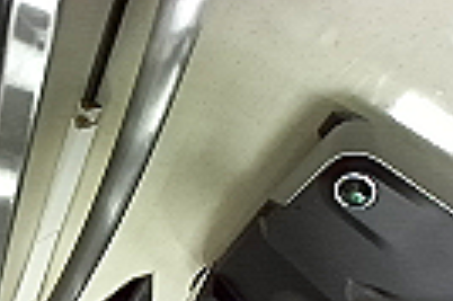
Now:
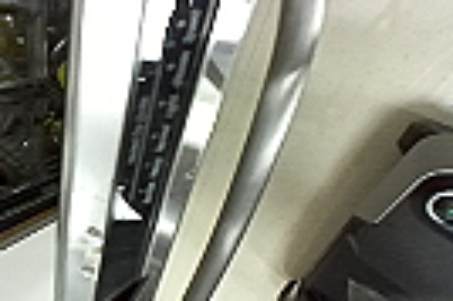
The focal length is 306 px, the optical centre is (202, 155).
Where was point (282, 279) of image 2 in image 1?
[197, 265]
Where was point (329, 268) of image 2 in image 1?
[239, 253]
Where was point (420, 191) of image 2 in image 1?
[328, 173]
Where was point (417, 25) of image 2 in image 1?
[350, 13]
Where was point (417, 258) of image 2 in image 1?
[320, 243]
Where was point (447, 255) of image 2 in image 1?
[348, 240]
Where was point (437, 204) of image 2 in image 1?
[343, 187]
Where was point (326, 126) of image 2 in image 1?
[255, 109]
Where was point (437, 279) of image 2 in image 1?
[336, 264]
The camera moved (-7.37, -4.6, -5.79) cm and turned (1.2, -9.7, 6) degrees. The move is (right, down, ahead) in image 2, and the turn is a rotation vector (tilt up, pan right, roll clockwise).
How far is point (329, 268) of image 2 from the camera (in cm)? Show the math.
Match in image 1: (239, 253)
Lens distortion: small
With the camera's turn undone = (239, 253) rotated by (-1.2, 9.7, -6) degrees = (305, 257)
Parallax in x = 305 - 329 = -24 px
Pixels from centre = 305 - 202 = 103 px
Depth = (focal length * move right - pixels from centre * move ahead) / parallax = (306 * (-7.37) - 103 * (-5.79)) / (-24) = (-2255.22 - (-596.37)) / (-24) = -1658.85 / (-24) = 69.1 cm
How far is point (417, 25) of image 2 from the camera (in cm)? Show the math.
Match in image 1: (350, 13)
Lens distortion: small
With the camera's turn undone = (350, 13) rotated by (-1.2, 9.7, -6) degrees = (401, -12)
Parallax in y = -12 - 25 = -37 px
Pixels from centre = -12 - 155 = -167 px
Depth = (focal length * move down - pixels from centre * move ahead) / parallax = (306 * (-4.6) - (-167) * (-5.79)) / (-37) = (-1407.6 - 966.93) / (-37) = -2374.53 / (-37) = 64.2 cm
